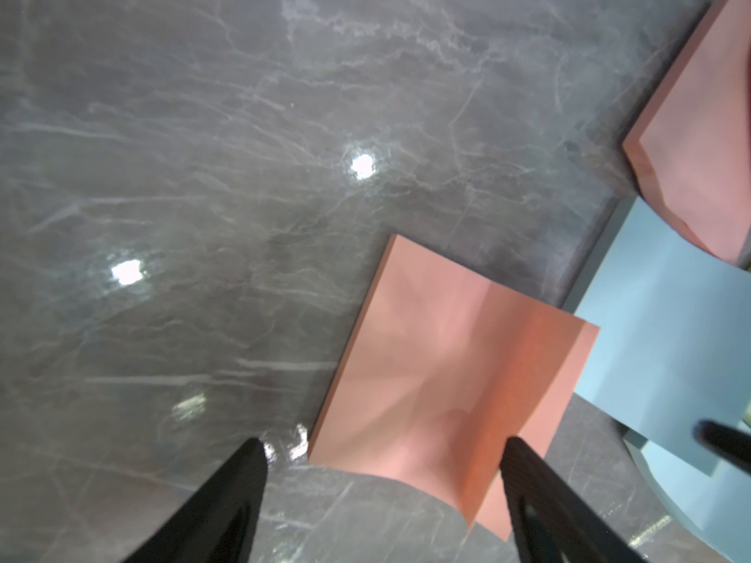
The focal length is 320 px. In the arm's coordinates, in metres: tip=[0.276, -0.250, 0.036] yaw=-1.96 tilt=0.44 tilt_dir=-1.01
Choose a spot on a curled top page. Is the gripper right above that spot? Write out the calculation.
Curled top page: at (409, 341)
Spot straight below the gripper: (374, 425)
Error right in the picture ≈ 0.012 m
Error up in the picture ≈ 0.028 m
Picture right, in the arm's axes = (cos(yaw), sin(yaw)) = (cos(-1.96), sin(-1.96)) = (-0.379, -0.925)
Picture up, in the arm's axes = (-sin(yaw), cos(yaw)) = (0.925, -0.379)
Move = error right · picture right + error up · picture up = 0.012 · (-0.379, -0.925) + 0.028 · (0.925, -0.379) = (0.021, -0.022) m
Target = tip + move = (0.276, -0.250) + (0.021, -0.022) = (0.297, -0.272) m
Distance to move = √(0.021² + (-0.022)²) = 0.030 m
Lined up (within 0.02 m)? 0.030 ≥ 0.02, so no
